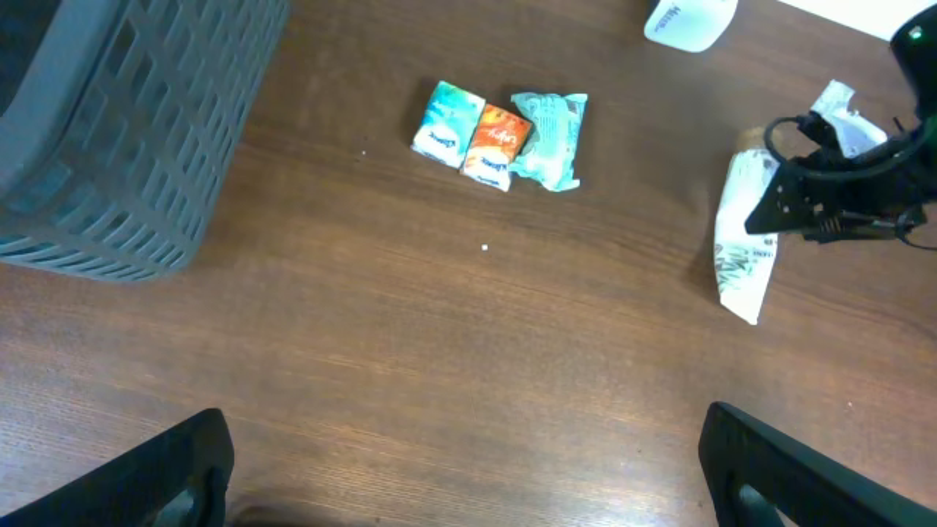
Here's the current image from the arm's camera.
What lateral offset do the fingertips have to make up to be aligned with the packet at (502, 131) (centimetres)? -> right 3.2 centimetres
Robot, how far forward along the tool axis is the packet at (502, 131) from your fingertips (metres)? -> 0.408 metres
